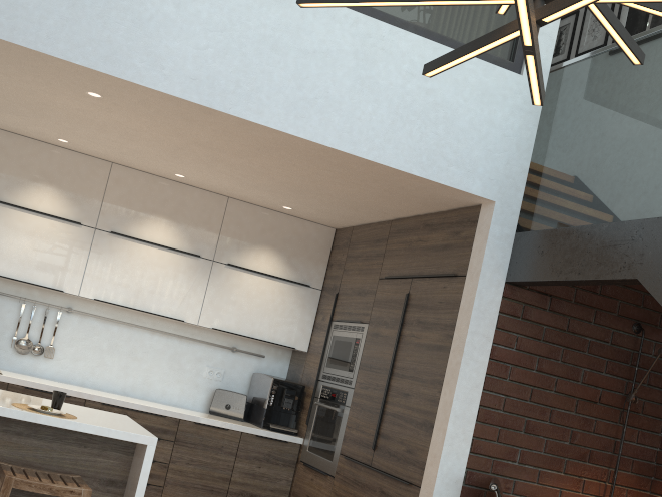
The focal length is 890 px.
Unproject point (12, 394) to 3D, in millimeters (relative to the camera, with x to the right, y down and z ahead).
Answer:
(-1614, 738, 4377)

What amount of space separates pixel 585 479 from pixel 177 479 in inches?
102

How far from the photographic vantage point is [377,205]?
5.54 m

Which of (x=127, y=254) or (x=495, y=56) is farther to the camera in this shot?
(x=127, y=254)

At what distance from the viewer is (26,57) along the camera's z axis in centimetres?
401

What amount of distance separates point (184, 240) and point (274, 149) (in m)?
1.75

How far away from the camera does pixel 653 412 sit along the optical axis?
5.12 metres

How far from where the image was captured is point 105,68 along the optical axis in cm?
399

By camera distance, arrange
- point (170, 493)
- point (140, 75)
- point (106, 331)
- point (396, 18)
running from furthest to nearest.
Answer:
point (106, 331) > point (170, 493) > point (396, 18) > point (140, 75)

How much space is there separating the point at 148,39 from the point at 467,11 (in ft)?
5.71

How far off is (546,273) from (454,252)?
0.67 m

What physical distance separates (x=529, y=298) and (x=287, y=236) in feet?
7.25

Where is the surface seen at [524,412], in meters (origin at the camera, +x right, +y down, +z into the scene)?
(1.03, 0.87, 4.79)

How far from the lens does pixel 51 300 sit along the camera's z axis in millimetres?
6134

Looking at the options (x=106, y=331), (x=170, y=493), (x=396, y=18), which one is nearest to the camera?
(x=396, y=18)

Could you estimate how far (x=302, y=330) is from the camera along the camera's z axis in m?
6.53

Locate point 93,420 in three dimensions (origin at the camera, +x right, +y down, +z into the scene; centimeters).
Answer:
(-112, 81, 408)

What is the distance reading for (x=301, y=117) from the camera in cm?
436

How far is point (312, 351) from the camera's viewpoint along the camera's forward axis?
6467mm

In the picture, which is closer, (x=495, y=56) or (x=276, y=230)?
(x=495, y=56)

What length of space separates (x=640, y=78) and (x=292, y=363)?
3436mm

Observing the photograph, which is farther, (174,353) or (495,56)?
(174,353)

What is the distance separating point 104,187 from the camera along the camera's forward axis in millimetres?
6008
